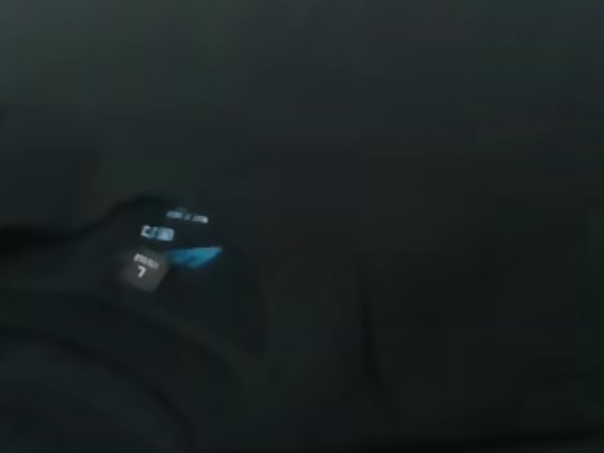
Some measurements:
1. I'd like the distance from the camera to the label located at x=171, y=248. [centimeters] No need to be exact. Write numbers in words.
Thirty-eight centimetres
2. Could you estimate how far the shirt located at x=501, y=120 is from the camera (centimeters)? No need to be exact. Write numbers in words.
Thirty-seven centimetres
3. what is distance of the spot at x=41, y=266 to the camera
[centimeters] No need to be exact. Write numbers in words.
Thirty-nine centimetres
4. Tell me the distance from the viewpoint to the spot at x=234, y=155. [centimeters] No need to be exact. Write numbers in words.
Forty-one centimetres
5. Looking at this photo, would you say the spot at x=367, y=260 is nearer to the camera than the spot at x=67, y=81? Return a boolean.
True
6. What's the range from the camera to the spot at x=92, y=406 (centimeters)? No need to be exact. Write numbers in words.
Thirty-three centimetres
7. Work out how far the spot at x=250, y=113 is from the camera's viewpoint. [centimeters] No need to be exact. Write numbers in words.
Forty-three centimetres
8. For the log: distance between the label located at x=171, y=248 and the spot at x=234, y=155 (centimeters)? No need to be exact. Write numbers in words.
Five centimetres
